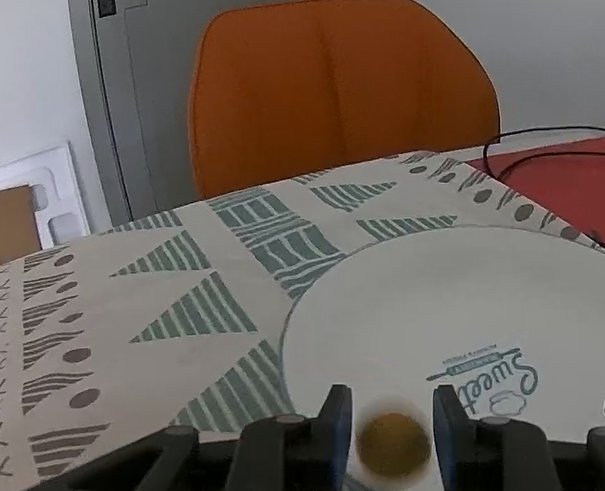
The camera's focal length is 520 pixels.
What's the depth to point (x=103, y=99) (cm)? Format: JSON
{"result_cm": 146}
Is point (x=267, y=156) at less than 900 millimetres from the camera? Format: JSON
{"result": true}
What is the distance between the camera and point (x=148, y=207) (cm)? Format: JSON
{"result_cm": 165}
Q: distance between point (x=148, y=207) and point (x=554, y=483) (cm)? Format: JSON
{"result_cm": 169}
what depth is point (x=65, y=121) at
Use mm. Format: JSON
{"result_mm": 1441}
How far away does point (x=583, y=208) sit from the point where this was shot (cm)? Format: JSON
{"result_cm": 40}
